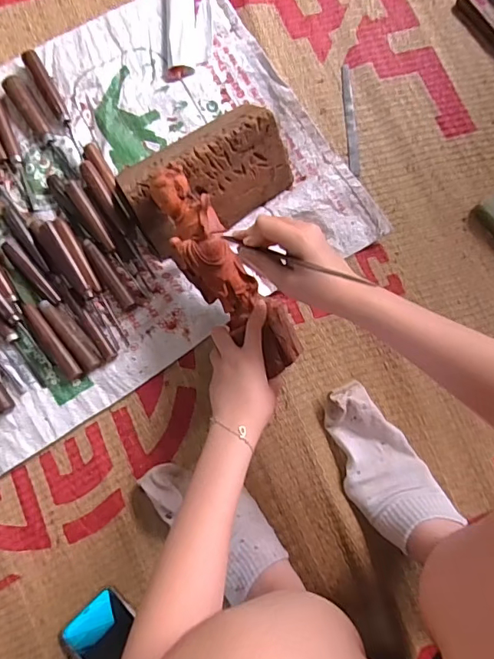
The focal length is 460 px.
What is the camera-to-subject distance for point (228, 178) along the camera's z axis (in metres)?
0.578

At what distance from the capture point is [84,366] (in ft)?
1.888

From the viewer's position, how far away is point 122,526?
56.8cm

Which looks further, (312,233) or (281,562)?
(281,562)

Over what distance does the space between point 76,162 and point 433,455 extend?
1.986 feet

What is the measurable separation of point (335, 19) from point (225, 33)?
16.0 cm

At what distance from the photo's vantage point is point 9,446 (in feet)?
1.863

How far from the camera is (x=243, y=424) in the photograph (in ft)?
1.482

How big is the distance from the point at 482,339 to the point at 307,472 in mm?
294

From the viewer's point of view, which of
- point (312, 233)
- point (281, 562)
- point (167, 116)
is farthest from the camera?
point (167, 116)

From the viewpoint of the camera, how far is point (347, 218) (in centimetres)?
61.6

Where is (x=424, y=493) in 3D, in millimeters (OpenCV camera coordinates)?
(213, 196, 558)

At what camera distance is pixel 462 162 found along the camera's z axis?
2.103ft

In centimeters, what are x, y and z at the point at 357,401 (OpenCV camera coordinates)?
(13.6, 8.9, 56.9)

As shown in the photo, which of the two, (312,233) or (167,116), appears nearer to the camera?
(312,233)

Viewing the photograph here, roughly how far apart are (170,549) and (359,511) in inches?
11.33

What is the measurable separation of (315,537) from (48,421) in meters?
0.363

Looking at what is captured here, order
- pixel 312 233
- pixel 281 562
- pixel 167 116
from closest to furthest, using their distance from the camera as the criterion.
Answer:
pixel 312 233 → pixel 281 562 → pixel 167 116

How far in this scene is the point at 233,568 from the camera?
0.524 m

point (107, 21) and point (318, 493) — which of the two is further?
point (107, 21)

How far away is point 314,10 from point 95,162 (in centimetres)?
38.4

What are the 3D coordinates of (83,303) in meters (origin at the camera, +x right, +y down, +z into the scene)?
(-0.210, -0.033, 0.589)

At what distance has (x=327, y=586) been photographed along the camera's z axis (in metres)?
0.570
